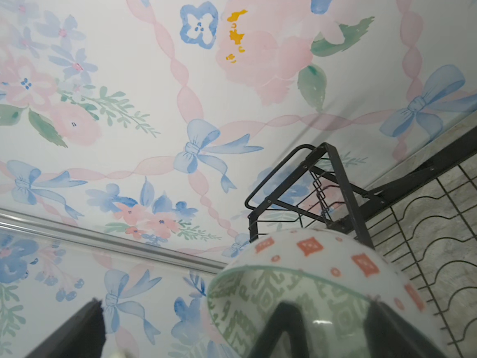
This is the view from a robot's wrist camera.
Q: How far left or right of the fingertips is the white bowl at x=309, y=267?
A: 32 mm right
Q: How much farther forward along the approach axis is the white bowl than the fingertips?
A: roughly 22 mm
